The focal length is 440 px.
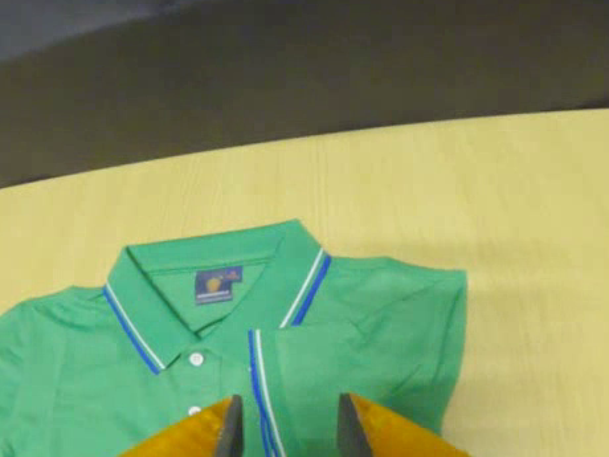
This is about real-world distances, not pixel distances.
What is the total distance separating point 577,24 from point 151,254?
41.3 centimetres

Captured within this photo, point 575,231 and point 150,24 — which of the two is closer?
point 150,24

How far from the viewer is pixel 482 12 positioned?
25.6 centimetres

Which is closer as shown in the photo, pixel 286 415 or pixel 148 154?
pixel 286 415

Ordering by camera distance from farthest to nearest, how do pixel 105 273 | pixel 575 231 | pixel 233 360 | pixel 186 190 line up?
pixel 186 190 → pixel 105 273 → pixel 575 231 → pixel 233 360

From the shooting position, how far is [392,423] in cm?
11.8

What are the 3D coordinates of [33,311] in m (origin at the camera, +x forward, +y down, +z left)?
(0.296, 0.082, 0.226)

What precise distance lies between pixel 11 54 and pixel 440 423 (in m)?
0.439

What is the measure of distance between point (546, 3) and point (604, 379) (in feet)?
1.003

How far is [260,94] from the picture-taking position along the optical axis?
13.26 inches

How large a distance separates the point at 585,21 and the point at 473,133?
0.548 ft

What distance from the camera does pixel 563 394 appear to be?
20.8 cm

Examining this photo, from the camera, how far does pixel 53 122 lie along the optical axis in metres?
0.340

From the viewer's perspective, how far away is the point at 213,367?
0.829 feet

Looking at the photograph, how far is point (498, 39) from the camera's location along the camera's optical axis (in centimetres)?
27.9

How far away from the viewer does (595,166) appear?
32.3 centimetres

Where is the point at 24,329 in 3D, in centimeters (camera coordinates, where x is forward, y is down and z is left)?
(28.4, 9.7, 22.9)
